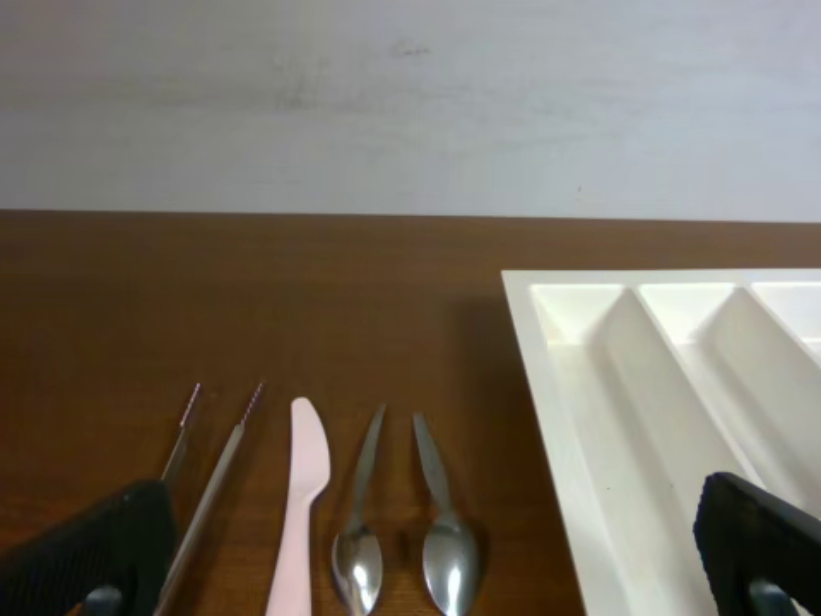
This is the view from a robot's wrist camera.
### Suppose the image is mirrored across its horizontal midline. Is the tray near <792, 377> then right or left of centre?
right

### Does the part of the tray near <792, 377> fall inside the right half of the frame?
yes

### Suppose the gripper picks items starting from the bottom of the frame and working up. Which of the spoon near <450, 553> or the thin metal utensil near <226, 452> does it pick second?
the thin metal utensil

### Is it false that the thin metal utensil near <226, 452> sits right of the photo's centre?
yes

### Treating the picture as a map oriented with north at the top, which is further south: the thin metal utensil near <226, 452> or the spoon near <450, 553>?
the spoon

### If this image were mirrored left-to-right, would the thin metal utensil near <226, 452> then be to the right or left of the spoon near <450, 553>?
right

